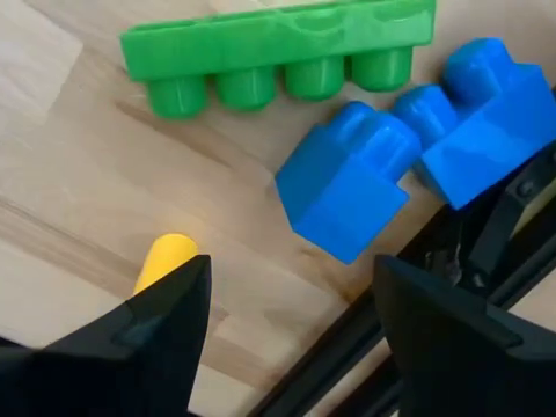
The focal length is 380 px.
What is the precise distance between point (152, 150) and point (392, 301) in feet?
0.480

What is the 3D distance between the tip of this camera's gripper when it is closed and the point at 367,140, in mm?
63

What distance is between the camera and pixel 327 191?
0.144 m

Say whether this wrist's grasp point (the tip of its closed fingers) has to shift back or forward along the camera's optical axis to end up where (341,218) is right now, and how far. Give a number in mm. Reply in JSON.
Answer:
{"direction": "forward", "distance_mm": 39}

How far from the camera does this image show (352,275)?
23.9cm

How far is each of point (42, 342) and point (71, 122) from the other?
152 millimetres

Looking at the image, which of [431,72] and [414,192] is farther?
[414,192]

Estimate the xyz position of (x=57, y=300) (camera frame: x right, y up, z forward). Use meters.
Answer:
(-0.138, -0.057, 0.229)

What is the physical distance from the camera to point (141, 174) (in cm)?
20.1

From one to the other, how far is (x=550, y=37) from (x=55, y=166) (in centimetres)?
26.3

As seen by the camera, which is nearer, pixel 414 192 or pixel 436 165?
pixel 436 165

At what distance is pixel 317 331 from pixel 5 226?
20.0cm

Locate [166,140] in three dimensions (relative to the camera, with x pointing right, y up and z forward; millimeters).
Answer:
(-59, 35, 195)

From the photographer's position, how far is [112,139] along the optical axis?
0.191 meters

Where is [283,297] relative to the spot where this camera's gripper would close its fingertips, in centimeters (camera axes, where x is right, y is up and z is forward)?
(-0.3, -3.8, 13.1)

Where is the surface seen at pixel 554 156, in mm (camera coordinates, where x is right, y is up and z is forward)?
(137, 26, 191)

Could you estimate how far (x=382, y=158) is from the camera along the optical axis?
0.473 ft

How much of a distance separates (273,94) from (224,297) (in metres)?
0.130

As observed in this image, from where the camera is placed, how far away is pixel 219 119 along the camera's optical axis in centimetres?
19.4

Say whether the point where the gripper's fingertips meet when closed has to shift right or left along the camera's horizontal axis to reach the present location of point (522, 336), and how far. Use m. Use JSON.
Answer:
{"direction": "right", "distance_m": 0.034}

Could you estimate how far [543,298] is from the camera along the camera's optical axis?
0.260 meters

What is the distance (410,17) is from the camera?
151 mm

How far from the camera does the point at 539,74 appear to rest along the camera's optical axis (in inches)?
6.72

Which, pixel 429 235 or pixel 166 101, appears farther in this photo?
pixel 429 235

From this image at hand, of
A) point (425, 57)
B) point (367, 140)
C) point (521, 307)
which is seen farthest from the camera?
point (521, 307)

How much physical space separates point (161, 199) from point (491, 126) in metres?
0.169

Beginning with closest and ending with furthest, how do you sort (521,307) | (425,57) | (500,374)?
(500,374)
(425,57)
(521,307)
